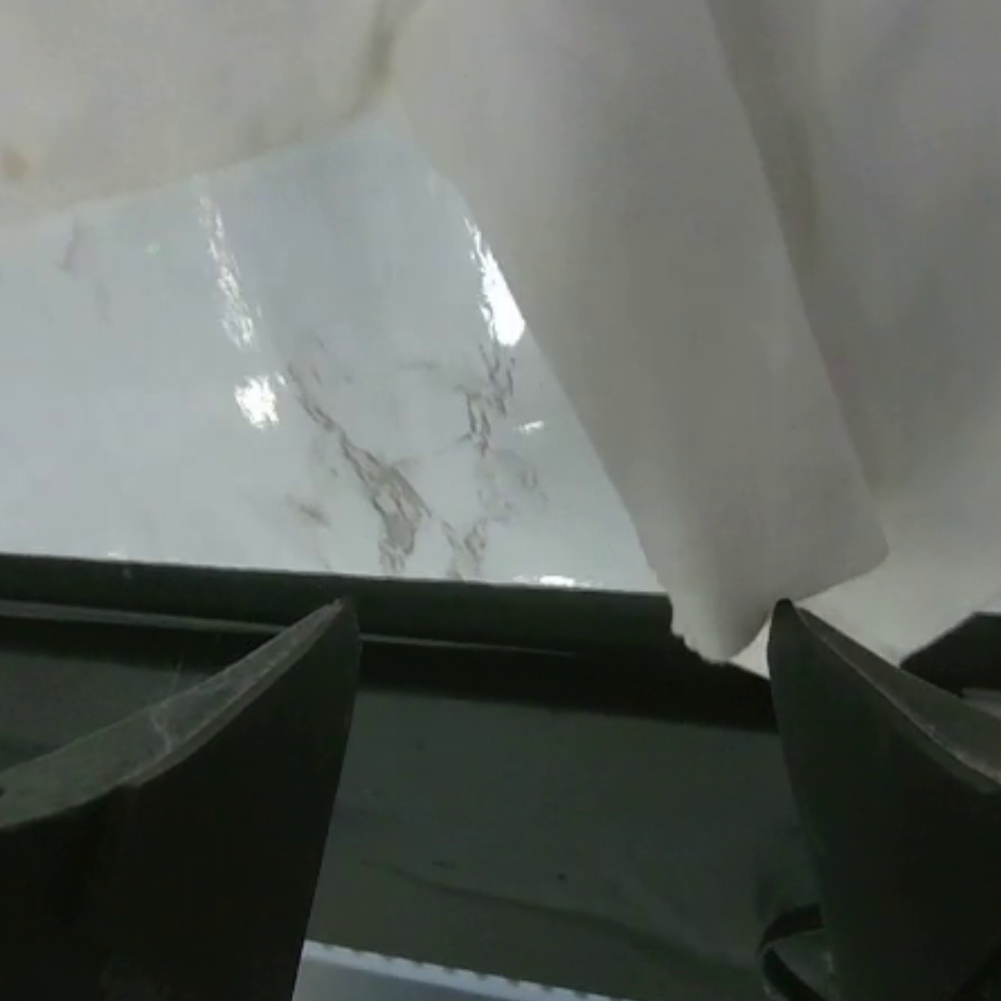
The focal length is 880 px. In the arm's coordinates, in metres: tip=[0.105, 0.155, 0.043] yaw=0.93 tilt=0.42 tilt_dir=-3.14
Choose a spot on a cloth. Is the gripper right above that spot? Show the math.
Cloth: at (887, 255)
Spot straight below the gripper: (607, 518)
Gap right in the image ≈ 0.045 m
Gap up in the image ≈ 0.056 m
Image right, in the arm's axes = (cos(yaw), sin(yaw)) = (cos(0.93), sin(0.93)) = (0.598, 0.802)
Image up, in the arm's axes = (-sin(yaw), cos(yaw)) = (-0.802, 0.598)
Move = gap right × image right + gap up × image up = 0.045 × (0.598, 0.802) + 0.056 × (-0.802, 0.598) = (-0.018, 0.070) m
New position = tip + move = (0.105, 0.155) + (-0.018, 0.070) = (0.087, 0.225) m
Distance to move = √((-0.018)² + 0.070²) = 0.072 m
Lined up (within 0.02 m)? 0.072 ≥ 0.02, so no
